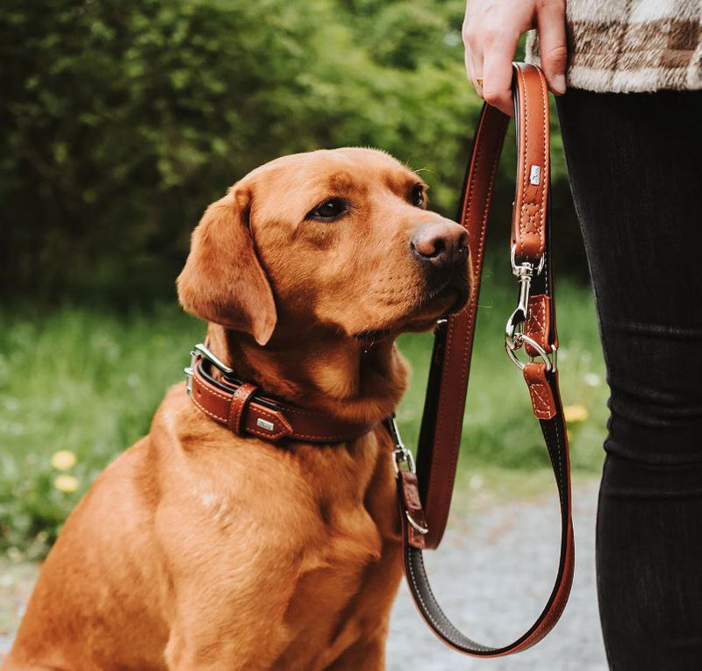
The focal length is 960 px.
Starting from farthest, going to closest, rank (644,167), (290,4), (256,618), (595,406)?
(290,4) > (595,406) > (256,618) > (644,167)

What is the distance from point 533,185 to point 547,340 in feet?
0.97

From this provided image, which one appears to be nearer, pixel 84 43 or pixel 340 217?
pixel 340 217

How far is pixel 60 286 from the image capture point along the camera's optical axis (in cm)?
717

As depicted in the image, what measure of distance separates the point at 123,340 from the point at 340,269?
3.83m

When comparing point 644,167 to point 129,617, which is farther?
point 129,617

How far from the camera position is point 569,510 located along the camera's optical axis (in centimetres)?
186

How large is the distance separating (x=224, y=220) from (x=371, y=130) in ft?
15.5

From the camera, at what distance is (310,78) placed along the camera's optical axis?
256 inches

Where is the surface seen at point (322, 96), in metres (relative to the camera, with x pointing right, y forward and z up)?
(-0.20, 6.66, 1.66)

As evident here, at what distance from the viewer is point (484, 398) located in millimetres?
5379

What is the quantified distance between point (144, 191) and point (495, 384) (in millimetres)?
3011

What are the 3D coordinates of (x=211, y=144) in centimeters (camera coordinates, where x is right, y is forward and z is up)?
(-95, 657, 131)

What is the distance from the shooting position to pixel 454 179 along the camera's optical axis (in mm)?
8133

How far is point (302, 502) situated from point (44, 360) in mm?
3606

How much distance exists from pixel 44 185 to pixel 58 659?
5.07 meters

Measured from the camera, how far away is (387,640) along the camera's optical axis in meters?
3.30

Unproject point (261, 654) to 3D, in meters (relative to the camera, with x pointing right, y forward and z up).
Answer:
(-0.19, 2.07, -0.69)

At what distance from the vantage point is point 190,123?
258 inches

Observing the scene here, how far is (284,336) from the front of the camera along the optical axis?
229cm

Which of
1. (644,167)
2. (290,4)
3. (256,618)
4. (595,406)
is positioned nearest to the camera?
(644,167)

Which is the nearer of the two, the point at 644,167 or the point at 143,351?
the point at 644,167

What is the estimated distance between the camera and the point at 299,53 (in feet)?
21.3
